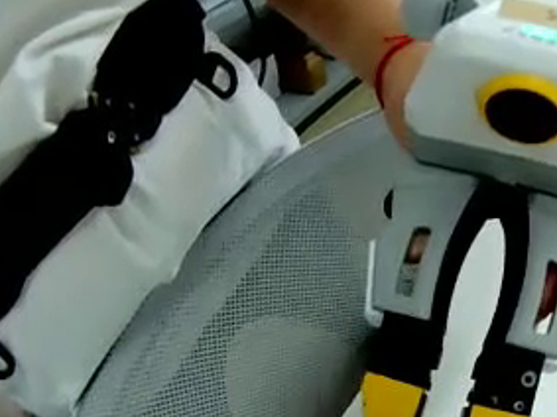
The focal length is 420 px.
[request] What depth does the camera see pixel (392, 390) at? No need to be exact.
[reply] 12 centimetres
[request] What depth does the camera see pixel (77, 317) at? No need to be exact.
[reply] 21 centimetres
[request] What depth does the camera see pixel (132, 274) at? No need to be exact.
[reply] 23 centimetres
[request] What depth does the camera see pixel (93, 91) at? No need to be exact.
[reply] 18 centimetres
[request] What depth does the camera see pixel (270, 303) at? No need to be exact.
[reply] 33 centimetres
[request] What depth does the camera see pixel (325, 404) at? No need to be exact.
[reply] 35 centimetres
